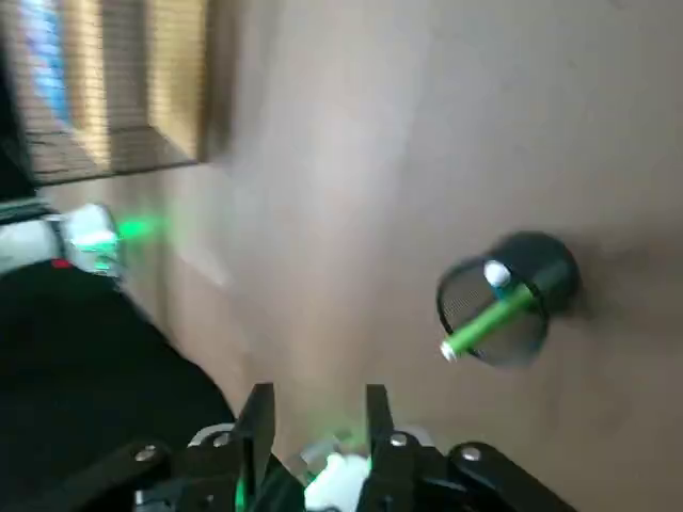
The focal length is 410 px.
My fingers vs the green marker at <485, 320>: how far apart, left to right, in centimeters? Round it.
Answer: Maybe 12 cm to the right.
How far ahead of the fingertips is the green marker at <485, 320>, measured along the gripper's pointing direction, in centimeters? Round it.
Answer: About 16 cm.
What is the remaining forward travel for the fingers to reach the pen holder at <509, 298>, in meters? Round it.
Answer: Something like 0.15 m.
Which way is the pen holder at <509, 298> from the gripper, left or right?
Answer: I'd say right.
